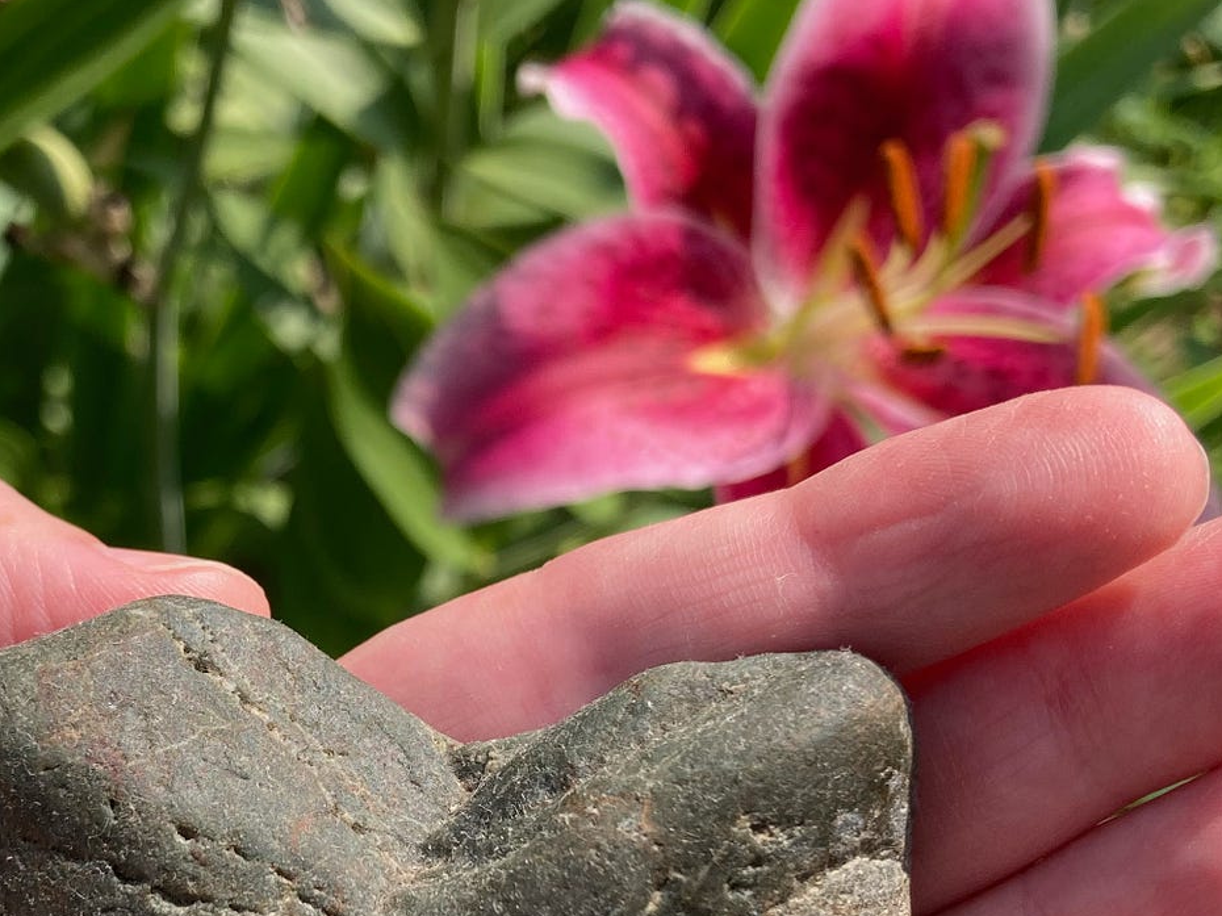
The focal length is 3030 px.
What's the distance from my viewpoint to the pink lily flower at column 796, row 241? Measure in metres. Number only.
0.601
